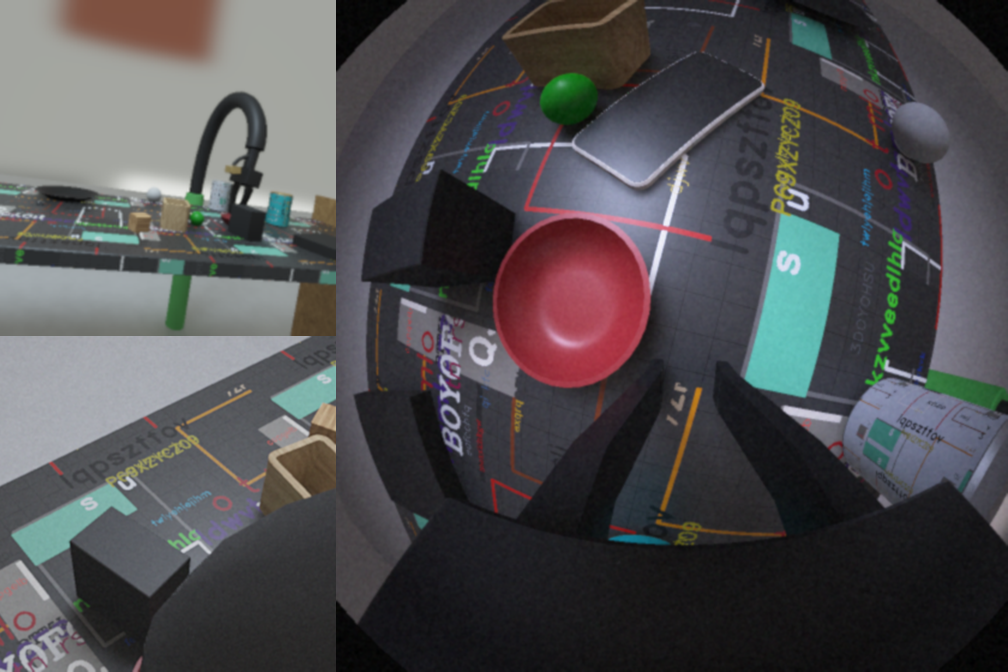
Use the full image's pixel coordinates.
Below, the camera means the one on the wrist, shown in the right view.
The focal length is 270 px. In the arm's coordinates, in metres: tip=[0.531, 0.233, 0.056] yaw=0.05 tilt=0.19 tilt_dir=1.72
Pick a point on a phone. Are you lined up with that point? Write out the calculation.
Phone: at (665, 118)
Where the gripper would land: (689, 376)
Offset right in the picture: about -0.019 m
Offset up in the picture: about 0.164 m
Picture right, in the arm's axes = (cos(yaw), sin(yaw)) = (cos(0.05), sin(0.05)) = (0.999, 0.050)
Picture up, in the arm's axes = (-sin(yaw), cos(yaw)) = (-0.050, 0.999)
Move = offset right * picture right + offset up * picture up = -0.019 * (0.999, 0.050) + 0.164 * (-0.050, 0.999) = (-0.027, 0.163) m
Target = tip + move = (0.531, 0.233) + (-0.027, 0.163) = (0.504, 0.396) m
Distance to move = sqrt((-0.027)^2 + 0.163^2) = 0.165 m
Lined up (within 0.02 m)? 0.165 >= 0.02, so no
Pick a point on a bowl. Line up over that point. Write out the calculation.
Bowl: at (572, 300)
Where the gripper would land: (689, 376)
Offset right in the picture: about -0.069 m
Offset up in the picture: about 0.042 m
Picture right, in the arm's axes = (cos(yaw), sin(yaw)) = (cos(0.05), sin(0.05)) = (0.999, 0.050)
Picture up, in the arm's axes = (-sin(yaw), cos(yaw)) = (-0.050, 0.999)
Move = offset right * picture right + offset up * picture up = -0.069 * (0.999, 0.050) + 0.042 * (-0.050, 0.999) = (-0.071, 0.039) m
Target = tip + move = (0.531, 0.233) + (-0.071, 0.039) = (0.460, 0.272) m
Distance to move = sqrt((-0.071)^2 + 0.039^2) = 0.081 m
Lined up to begin with (within 0.02 m)? 0.081 >= 0.02, so no
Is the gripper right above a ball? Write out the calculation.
Ball: at (568, 98)
Where the gripper would land: (689, 376)
Offset right in the picture: about -0.077 m
Offset up in the picture: about 0.169 m
Picture right, in the arm's axes = (cos(yaw), sin(yaw)) = (cos(0.05), sin(0.05)) = (0.999, 0.050)
Picture up, in the arm's axes = (-sin(yaw), cos(yaw)) = (-0.050, 0.999)
Move = offset right * picture right + offset up * picture up = -0.077 * (0.999, 0.050) + 0.169 * (-0.050, 0.999) = (-0.085, 0.165) m
Target = tip + move = (0.531, 0.233) + (-0.085, 0.165) = (0.446, 0.398) m
Distance to move = sqrt((-0.085)^2 + 0.165^2) = 0.186 m
Lined up (within 0.02 m)? 0.186 >= 0.02, so no
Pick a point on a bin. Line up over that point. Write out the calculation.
Bin: at (590, 60)
Where the gripper would land: (689, 376)
Offset right in the picture: about -0.071 m
Offset up in the picture: about 0.213 m
Picture right, in the arm's axes = (cos(yaw), sin(yaw)) = (cos(0.05), sin(0.05)) = (0.999, 0.050)
Picture up, in the arm's axes = (-sin(yaw), cos(yaw)) = (-0.050, 0.999)
Move = offset right * picture right + offset up * picture up = -0.071 * (0.999, 0.050) + 0.213 * (-0.050, 0.999) = (-0.082, 0.209) m
Target = tip + move = (0.531, 0.233) + (-0.082, 0.209) = (0.449, 0.442) m
Distance to move = sqrt((-0.082)^2 + 0.209^2) = 0.225 m
Lined up to begin with (within 0.02 m)? 0.225 >= 0.02, so no
